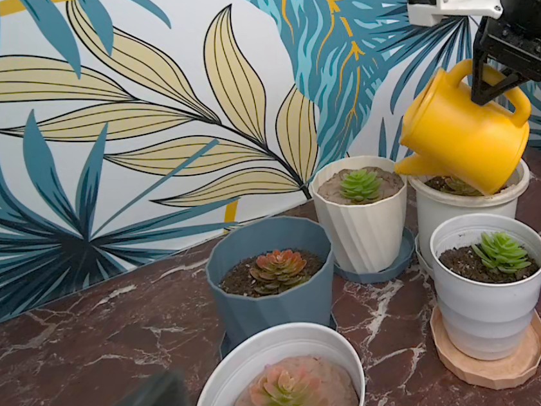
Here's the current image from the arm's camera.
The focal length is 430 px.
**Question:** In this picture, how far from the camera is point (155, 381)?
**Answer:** About 4.1 in

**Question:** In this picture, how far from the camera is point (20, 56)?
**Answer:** About 24.3 in

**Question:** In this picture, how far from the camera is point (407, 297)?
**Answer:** About 23.0 in

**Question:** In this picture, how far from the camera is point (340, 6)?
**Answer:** About 29.0 in

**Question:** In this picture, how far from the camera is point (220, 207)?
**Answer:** About 31.6 in

